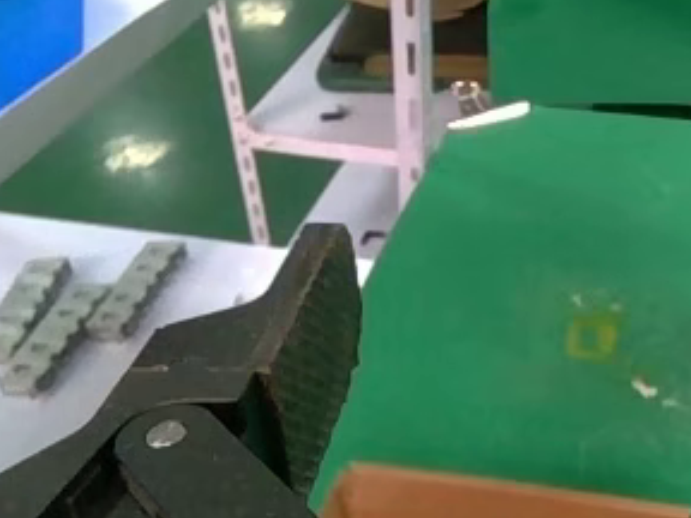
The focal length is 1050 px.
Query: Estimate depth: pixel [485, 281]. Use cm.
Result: ~74.0 cm
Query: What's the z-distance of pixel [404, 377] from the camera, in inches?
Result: ~26.5 in
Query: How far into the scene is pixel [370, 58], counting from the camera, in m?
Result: ~1.996 m
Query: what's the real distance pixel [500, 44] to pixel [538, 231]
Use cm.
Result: ~68.3 cm
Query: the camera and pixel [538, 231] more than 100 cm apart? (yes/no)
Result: no
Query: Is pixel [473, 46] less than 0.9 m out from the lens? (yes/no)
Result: no
